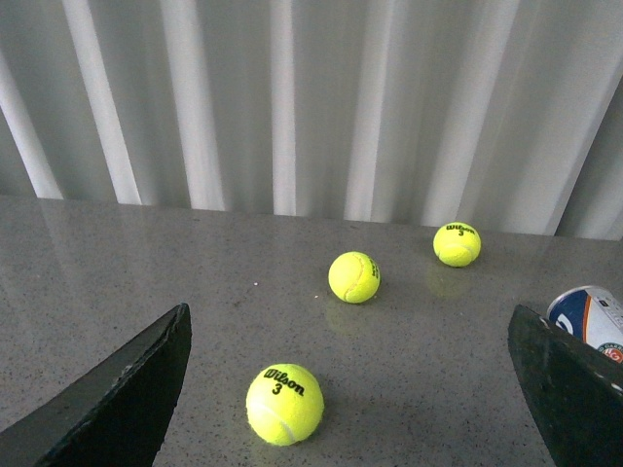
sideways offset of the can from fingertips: 0.251 meters to the right
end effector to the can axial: 0.202 meters
